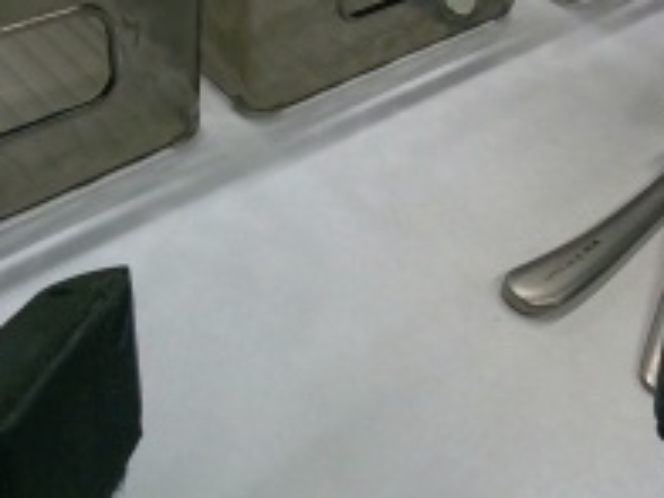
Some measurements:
Checking: how far is the point at (523, 377) from my camera right now?
208mm
Is the point at (89, 1) nearer the camera than the point at (72, 303), or is it the reverse?
the point at (72, 303)
whether the point at (55, 86) is farther from the viewer than the point at (181, 313)
(yes/no)
yes
If I'm looking through this camera, how far away is the point at (557, 448)?
194mm
Less than 100mm between the lens and the point at (89, 194)? (yes/no)
no
